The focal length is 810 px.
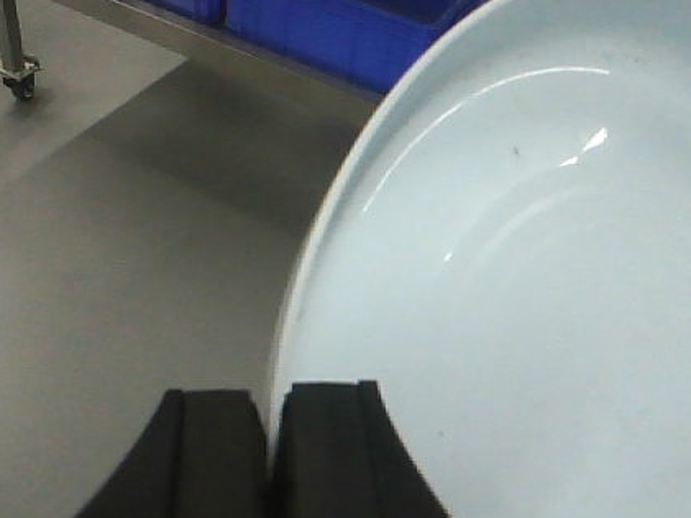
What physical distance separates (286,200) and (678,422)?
1.604 metres

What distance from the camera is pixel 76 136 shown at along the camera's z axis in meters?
1.812

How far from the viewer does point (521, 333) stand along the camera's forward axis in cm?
16.9

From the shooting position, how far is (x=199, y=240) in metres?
1.644

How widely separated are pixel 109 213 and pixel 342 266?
1588 mm

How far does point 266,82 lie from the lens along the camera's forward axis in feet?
4.773

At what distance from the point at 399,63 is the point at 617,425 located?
1230 millimetres

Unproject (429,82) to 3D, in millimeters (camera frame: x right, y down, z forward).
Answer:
(15, -32, 150)

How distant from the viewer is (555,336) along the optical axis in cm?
17.3

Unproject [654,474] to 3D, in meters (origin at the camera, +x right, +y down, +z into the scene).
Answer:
(0.065, 0.045, 0.180)

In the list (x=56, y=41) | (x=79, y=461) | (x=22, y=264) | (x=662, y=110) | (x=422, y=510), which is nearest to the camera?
(x=422, y=510)

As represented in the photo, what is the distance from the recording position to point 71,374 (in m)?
1.371

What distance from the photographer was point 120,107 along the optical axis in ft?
6.288

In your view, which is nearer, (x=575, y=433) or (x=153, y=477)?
(x=153, y=477)

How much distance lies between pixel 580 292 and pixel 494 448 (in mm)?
39

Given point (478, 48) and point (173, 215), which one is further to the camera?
point (173, 215)

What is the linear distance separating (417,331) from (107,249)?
150.9 cm

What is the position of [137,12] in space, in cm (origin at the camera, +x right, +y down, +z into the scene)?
(-39.4, -47.0, 149.9)

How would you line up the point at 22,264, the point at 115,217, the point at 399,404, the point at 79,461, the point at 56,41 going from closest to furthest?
the point at 399,404
the point at 79,461
the point at 22,264
the point at 115,217
the point at 56,41

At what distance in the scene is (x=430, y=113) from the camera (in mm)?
158

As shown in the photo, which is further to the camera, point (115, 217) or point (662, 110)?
point (115, 217)

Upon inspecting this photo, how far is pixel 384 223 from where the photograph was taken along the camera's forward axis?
15.5 centimetres

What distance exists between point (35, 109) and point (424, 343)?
1.903 meters
